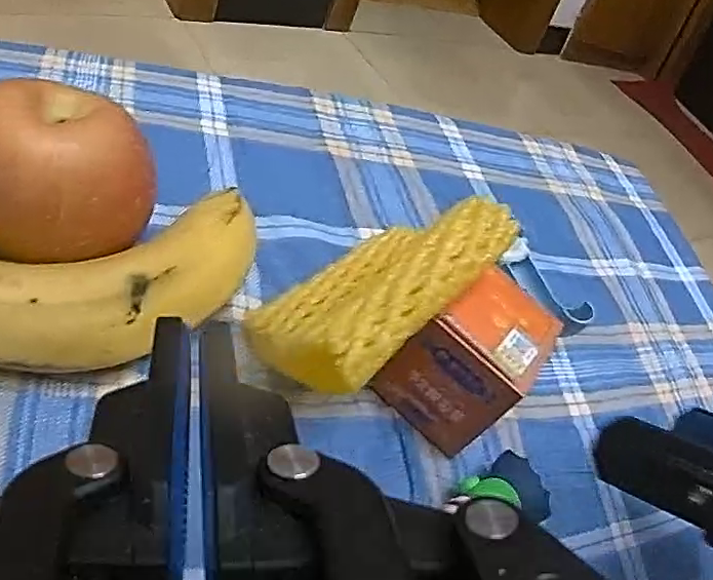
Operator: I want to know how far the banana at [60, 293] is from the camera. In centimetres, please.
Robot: ~16.9 cm.
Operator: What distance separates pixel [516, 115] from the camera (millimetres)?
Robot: ~1815 mm.
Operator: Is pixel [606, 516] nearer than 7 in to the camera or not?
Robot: No.
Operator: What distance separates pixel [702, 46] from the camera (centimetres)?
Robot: ~256.5 cm.
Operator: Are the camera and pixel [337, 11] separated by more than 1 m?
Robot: Yes.
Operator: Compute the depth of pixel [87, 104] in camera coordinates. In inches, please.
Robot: ~7.5 in.
